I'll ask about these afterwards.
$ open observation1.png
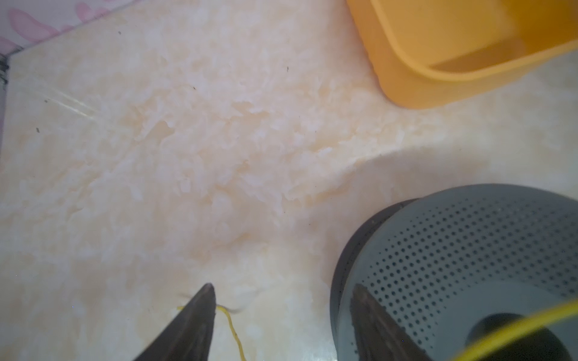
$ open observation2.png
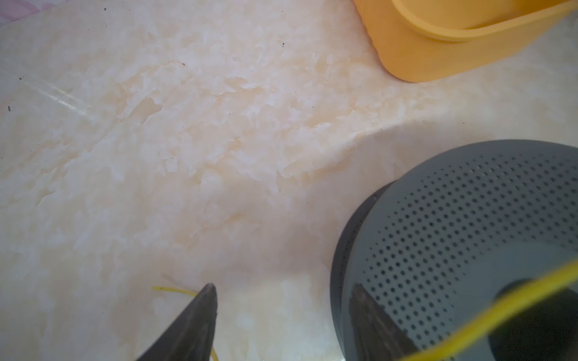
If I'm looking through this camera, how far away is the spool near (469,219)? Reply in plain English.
The spool near (469,219) sits 11.3 centimeters from the camera.
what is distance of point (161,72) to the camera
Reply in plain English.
From the lens, point (161,72) is about 25.3 centimeters away.
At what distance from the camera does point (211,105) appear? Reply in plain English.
From the lens, point (211,105) is about 23.2 centimeters away.
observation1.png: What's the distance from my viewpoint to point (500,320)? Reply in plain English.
The camera sees point (500,320) at a depth of 12.0 centimeters.
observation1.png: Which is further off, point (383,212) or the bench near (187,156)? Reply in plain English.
Of the pair point (383,212) and the bench near (187,156), the one farther out is the bench near (187,156).
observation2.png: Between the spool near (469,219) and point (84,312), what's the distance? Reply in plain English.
The estimated distance from point (84,312) to the spool near (469,219) is 32.6 centimeters.
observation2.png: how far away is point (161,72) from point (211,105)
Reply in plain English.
Point (211,105) and point (161,72) sit about 8.5 centimeters from each other.
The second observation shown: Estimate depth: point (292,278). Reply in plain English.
Point (292,278) sits 18.0 centimeters from the camera.
